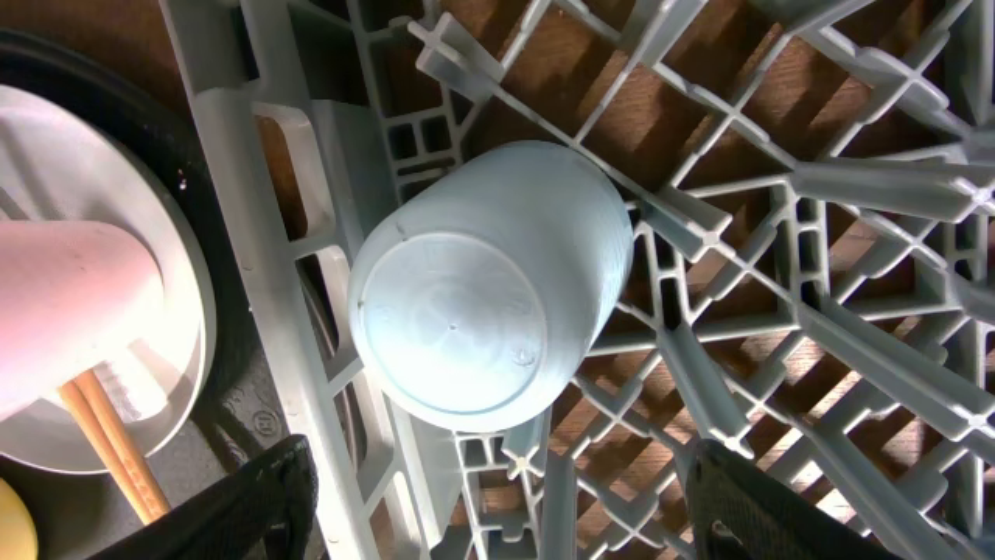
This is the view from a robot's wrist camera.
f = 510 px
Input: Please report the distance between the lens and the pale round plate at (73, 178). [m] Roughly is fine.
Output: 0.23
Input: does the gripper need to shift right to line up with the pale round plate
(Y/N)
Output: N.
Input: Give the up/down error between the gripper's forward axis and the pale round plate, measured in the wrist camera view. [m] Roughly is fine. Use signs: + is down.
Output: -0.02
